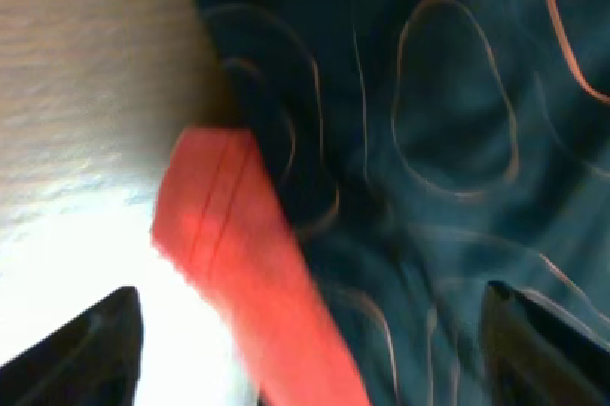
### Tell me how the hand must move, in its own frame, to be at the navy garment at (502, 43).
2.2 inches to the right / 1.6 inches up / 2.8 inches forward

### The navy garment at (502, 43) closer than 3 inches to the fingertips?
no

